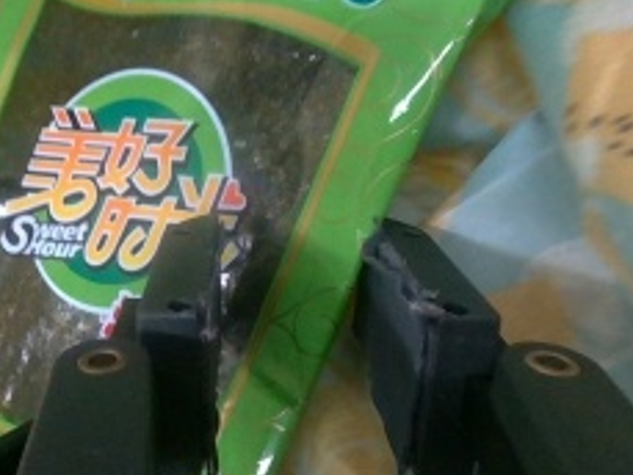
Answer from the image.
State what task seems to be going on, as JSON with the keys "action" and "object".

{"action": "grasping", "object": "packet"}

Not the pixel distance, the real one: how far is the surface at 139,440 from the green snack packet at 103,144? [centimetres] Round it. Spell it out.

Eight centimetres.

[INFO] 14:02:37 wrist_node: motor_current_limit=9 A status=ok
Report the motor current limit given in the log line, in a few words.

9 A

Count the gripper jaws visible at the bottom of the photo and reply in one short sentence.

There are two gripper jaws visible.

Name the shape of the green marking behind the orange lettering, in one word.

Circle

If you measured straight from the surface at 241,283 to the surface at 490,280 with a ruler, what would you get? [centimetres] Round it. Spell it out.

Four centimetres.

